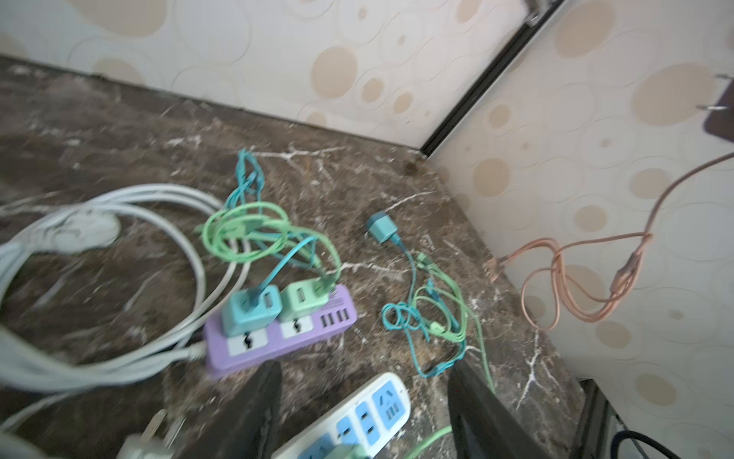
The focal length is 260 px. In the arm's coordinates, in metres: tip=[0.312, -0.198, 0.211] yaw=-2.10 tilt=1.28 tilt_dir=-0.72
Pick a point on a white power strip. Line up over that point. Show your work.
White power strip: at (358, 417)
Spot straight below the gripper: (239, 444)
Gap right in the image: about 0.101 m
Gap up in the image: about 0.021 m
Image right, in the arm's axes = (cos(yaw), sin(yaw)) = (cos(-2.10), sin(-2.10)) = (-0.505, -0.863)
Image up, in the arm's axes = (-sin(yaw), cos(yaw)) = (0.863, -0.505)
Move = gap right * image right + gap up * image up = 0.101 * (-0.505, -0.863) + 0.021 * (0.863, -0.505) = (-0.033, -0.098) m
Target = tip + move = (0.312, -0.198) + (-0.033, -0.098) = (0.279, -0.296) m
Distance to move = sqrt((-0.033)^2 + (-0.098)^2) = 0.103 m
Already lined up (within 0.02 m)? 0.103 >= 0.02, so no
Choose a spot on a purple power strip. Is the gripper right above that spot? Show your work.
Purple power strip: at (278, 341)
Spot straight below the gripper: (239, 444)
Gap right in the image: about 0.009 m
Gap up in the image: about 0.072 m
Image right, in the arm's axes = (cos(yaw), sin(yaw)) = (cos(-2.10), sin(-2.10)) = (-0.505, -0.863)
Image up, in the arm's axes = (-sin(yaw), cos(yaw)) = (0.863, -0.505)
Move = gap right * image right + gap up * image up = 0.009 * (-0.505, -0.863) + 0.072 * (0.863, -0.505) = (0.058, -0.044) m
Target = tip + move = (0.312, -0.198) + (0.058, -0.044) = (0.370, -0.242) m
Distance to move = sqrt(0.058^2 + (-0.044)^2) = 0.073 m
Lined up (within 0.02 m)? 0.073 >= 0.02, so no
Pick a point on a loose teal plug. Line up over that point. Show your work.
Loose teal plug: at (381, 231)
Spot straight below the gripper: (239, 444)
Gap right in the image: about 0.148 m
Gap up in the image: about 0.279 m
Image right, in the arm's axes = (cos(yaw), sin(yaw)) = (cos(-2.10), sin(-2.10)) = (-0.505, -0.863)
Image up, in the arm's axes = (-sin(yaw), cos(yaw)) = (0.863, -0.505)
Move = gap right * image right + gap up * image up = 0.148 * (-0.505, -0.863) + 0.279 * (0.863, -0.505) = (0.166, -0.269) m
Target = tip + move = (0.312, -0.198) + (0.166, -0.269) = (0.478, -0.467) m
Distance to move = sqrt(0.166^2 + (-0.269)^2) = 0.316 m
Already lined up (within 0.02 m)? 0.316 >= 0.02, so no
